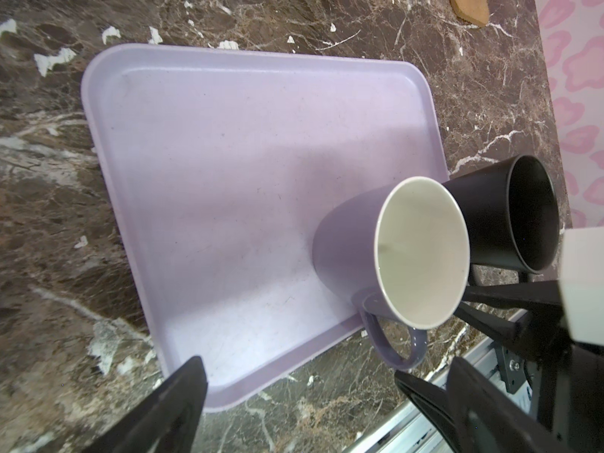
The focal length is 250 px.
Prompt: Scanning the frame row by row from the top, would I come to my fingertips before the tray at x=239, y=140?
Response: No.

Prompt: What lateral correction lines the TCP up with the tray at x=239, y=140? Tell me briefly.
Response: Probably 61 mm left.

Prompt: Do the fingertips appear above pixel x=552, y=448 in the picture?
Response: Yes.

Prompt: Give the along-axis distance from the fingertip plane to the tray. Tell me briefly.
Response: Close to 137 mm.

